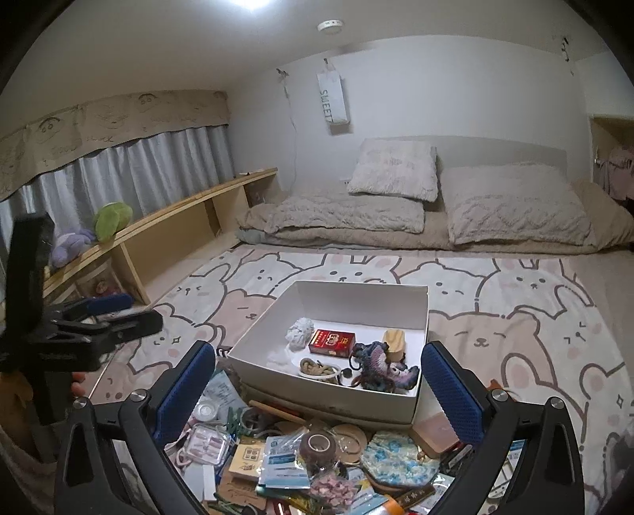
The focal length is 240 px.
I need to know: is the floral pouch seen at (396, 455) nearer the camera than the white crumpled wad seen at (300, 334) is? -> yes
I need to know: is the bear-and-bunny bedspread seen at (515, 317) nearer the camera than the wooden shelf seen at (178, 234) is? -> yes
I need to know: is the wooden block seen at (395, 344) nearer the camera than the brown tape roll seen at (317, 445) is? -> no
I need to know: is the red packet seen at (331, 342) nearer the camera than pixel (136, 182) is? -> yes
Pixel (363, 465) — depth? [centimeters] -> 24.9 cm from the camera.
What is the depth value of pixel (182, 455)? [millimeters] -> Roughly 295 mm.
